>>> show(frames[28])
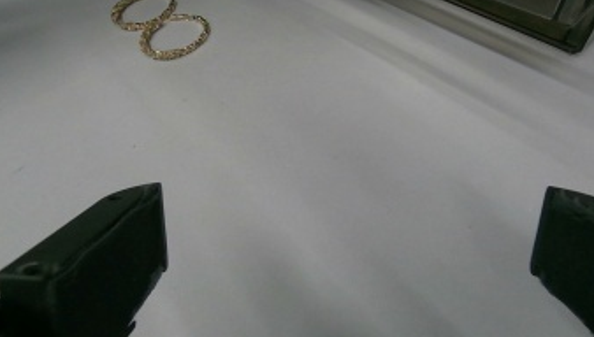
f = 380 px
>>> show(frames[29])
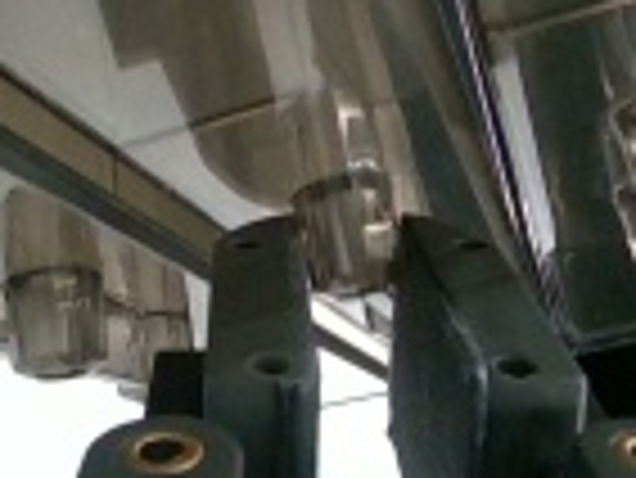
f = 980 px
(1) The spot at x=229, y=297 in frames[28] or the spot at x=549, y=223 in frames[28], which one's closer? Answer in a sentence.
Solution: The spot at x=549, y=223 in frames[28] is the nearer one.
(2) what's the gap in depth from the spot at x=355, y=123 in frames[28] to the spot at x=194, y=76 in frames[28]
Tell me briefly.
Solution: Roughly 38 mm.
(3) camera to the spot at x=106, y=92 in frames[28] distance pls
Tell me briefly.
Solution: 223 mm.
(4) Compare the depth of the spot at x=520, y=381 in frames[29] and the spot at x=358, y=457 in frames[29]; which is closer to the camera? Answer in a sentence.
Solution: It looks like the spot at x=520, y=381 in frames[29] is nearer.
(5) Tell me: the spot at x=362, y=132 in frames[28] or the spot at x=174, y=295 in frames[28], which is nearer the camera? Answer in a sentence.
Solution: The spot at x=174, y=295 in frames[28] is closest.
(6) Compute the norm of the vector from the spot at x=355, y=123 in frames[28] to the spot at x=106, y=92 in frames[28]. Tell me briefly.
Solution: Roughly 146 mm in a straight line.
